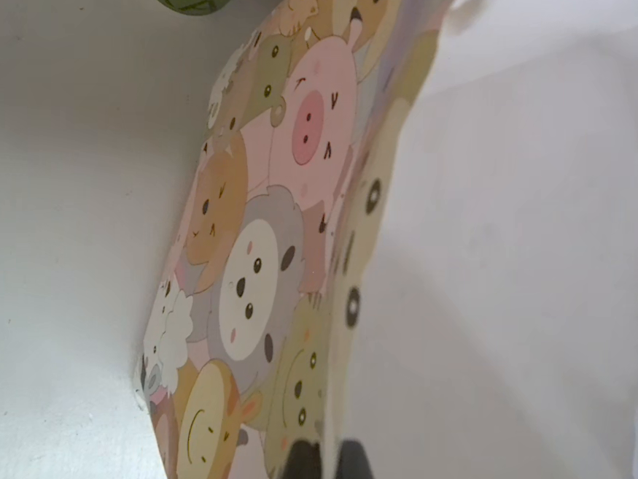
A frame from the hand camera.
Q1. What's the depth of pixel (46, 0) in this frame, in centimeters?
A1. 27.7 cm

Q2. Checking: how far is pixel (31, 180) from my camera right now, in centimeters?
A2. 27.7 cm

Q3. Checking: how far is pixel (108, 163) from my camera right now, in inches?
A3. 11.6 in

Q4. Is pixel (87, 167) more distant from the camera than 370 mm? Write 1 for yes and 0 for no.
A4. 0

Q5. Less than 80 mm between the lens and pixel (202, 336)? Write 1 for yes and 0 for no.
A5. 0

